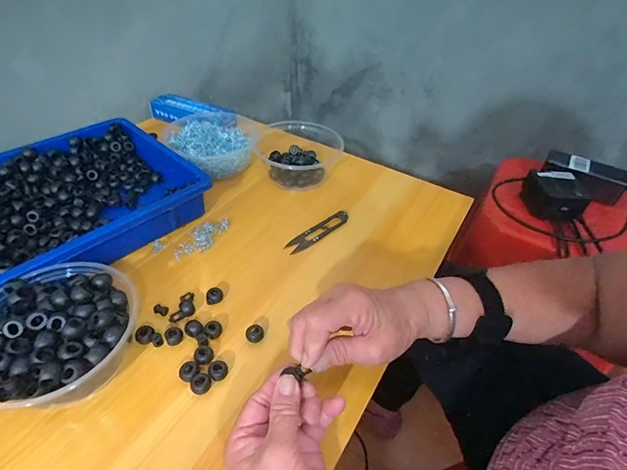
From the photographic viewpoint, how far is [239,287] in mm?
420

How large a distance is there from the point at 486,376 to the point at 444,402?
0.066 m

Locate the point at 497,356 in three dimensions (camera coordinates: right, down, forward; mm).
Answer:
(222, 146, 444)

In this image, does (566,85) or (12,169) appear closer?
(12,169)

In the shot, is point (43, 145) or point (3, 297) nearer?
point (3, 297)

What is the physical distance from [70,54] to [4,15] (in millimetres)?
89

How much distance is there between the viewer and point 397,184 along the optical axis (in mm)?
582

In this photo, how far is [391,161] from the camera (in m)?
1.096

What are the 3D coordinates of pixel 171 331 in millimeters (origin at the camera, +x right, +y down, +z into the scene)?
(-140, 95, 362)

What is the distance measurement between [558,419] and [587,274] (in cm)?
12.7

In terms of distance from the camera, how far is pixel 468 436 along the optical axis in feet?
1.532

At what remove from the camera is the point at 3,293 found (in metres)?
0.318

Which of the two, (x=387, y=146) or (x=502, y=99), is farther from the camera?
(x=387, y=146)

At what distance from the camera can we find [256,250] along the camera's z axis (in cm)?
46.3

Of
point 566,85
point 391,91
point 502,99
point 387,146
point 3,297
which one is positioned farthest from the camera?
point 387,146

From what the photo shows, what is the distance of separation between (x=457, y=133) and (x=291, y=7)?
20.50 inches

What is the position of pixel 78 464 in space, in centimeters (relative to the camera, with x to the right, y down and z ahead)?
(-18.0, 17.6, 28.2)

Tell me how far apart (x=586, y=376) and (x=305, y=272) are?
33.1 cm

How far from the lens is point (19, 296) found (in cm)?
31.4

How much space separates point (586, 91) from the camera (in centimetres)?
73.7

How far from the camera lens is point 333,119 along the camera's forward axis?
3.511 feet

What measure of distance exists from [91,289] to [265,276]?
0.177m

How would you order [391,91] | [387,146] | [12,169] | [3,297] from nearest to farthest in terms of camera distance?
[3,297] → [12,169] → [391,91] → [387,146]
